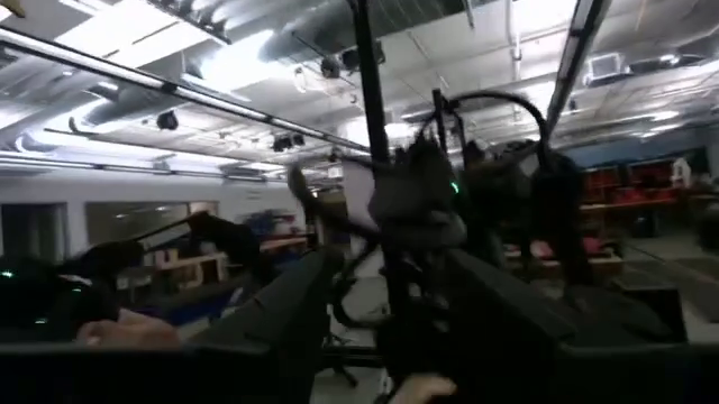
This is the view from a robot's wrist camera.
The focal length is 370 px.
Give the depth of the spot at pixel (x=89, y=148) relative to the camera. [feet]
13.0 feet
camera to the spot at pixel (x=134, y=73) longer than camera to the spot at pixel (x=707, y=74)? True or false?
False
Who's farther from the camera here, the spot at pixel (x=606, y=131) or the spot at pixel (x=317, y=31)?
The spot at pixel (x=606, y=131)
does the spot at pixel (x=170, y=173) sit closer to the lens than the spot at pixel (x=391, y=16) does
True or false?
False
What distance is there between the spot at pixel (x=317, y=31) and the spot at pixel (x=89, y=148)? [feet]
10.6 feet
Any idea how far the spot at pixel (x=707, y=74) is from the spot at pixel (x=170, y=173)? [feet]
21.8 feet
Taking depth into account, what's the distance between the spot at pixel (x=134, y=73) and the spot at pixel (x=391, y=16)? [feet]
6.0 feet
